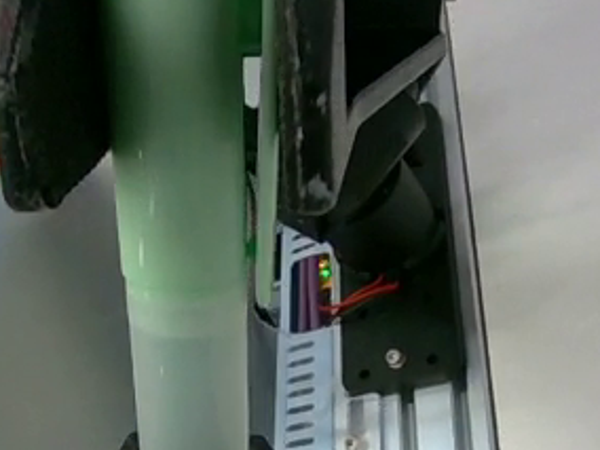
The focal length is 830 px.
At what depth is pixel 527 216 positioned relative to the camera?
0.486 meters

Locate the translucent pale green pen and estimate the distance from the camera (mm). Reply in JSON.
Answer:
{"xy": [193, 410], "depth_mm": 91}

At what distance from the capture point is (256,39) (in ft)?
0.261

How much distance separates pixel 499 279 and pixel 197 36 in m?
0.416

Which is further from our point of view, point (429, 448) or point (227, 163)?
point (429, 448)

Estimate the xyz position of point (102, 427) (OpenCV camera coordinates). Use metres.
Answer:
(-0.139, 0.142, 0.558)

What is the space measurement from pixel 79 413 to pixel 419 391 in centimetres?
26.0

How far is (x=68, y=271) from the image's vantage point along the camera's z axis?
677 millimetres

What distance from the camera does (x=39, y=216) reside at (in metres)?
0.743

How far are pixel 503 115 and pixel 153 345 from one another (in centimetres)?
47.7

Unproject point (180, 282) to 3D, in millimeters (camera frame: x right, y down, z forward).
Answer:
(-12, 6, 84)

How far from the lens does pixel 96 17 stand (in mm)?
78

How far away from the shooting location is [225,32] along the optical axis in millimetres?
77

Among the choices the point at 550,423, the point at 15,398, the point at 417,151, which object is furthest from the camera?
the point at 15,398

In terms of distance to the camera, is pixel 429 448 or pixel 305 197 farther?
pixel 429 448

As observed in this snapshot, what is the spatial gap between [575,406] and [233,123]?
372mm

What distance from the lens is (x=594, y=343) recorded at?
42.4 cm

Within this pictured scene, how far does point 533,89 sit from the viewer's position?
53.7 centimetres

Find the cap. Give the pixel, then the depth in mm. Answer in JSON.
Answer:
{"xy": [170, 83], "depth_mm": 77}
